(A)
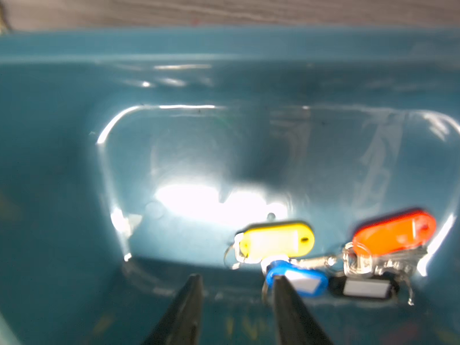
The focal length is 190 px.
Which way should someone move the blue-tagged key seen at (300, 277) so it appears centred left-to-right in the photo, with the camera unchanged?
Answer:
Left.
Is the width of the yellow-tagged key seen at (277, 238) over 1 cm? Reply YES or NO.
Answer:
YES.
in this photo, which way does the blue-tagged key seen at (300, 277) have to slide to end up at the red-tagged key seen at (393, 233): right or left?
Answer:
Right.
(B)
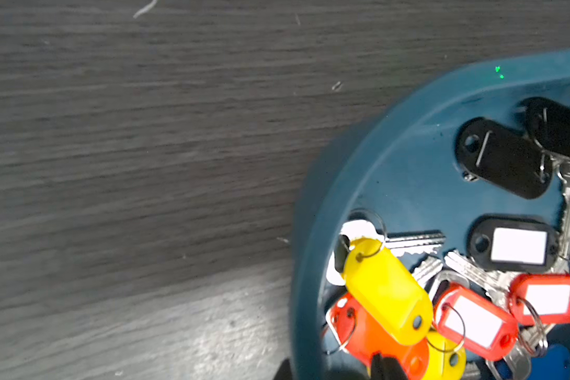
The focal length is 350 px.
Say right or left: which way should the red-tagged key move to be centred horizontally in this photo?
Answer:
Left.
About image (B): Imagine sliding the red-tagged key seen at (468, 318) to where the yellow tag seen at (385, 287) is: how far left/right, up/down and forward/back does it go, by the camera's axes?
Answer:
3.5 cm to the left, 1.6 cm up and 1.9 cm back.
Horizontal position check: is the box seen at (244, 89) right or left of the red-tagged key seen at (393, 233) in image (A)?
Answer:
Left.
